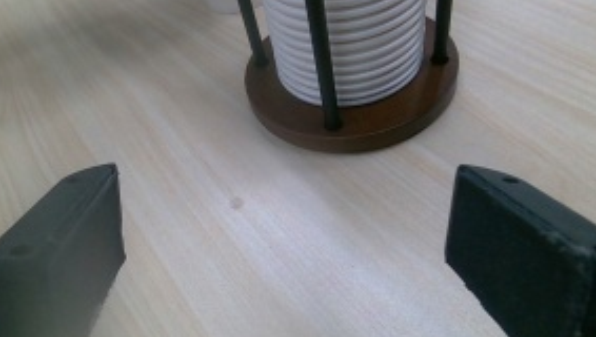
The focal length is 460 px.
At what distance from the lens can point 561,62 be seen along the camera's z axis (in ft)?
0.762

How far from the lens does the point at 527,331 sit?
8.1 centimetres

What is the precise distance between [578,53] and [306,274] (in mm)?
169

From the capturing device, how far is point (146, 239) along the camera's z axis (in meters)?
0.205

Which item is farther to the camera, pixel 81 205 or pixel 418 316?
pixel 418 316

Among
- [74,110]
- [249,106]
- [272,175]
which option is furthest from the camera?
[74,110]

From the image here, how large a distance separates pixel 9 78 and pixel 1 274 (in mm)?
306

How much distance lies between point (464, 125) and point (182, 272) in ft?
0.467

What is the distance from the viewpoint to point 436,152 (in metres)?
0.211

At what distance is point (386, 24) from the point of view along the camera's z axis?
189 millimetres

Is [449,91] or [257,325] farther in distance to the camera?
[449,91]

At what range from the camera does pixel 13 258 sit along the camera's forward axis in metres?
0.060

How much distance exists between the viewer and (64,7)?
356mm

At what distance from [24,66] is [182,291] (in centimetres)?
23.4

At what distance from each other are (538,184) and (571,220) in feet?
0.417

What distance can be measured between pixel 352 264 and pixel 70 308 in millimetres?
129

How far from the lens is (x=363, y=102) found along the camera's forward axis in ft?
0.704

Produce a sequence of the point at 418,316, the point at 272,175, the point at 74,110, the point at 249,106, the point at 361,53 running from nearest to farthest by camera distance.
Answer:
the point at 418,316, the point at 361,53, the point at 272,175, the point at 249,106, the point at 74,110

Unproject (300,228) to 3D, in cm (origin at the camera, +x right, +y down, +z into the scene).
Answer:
(0.0, 2.6, 19.7)

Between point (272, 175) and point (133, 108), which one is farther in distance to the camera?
point (133, 108)

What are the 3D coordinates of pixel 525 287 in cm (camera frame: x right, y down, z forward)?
(3.7, 2.0, 8.0)

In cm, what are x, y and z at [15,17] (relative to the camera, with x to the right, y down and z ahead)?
(-24.0, -12.9, 36.1)

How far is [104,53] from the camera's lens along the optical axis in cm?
30.3
